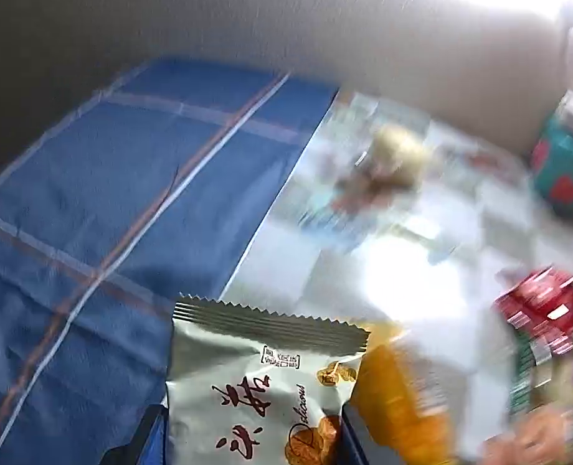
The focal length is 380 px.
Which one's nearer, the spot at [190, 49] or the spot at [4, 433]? That would be the spot at [4, 433].
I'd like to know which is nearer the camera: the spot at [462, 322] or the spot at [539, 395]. The spot at [539, 395] is closer.
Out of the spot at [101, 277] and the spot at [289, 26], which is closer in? Going with the spot at [101, 277].
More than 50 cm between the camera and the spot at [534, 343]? nope
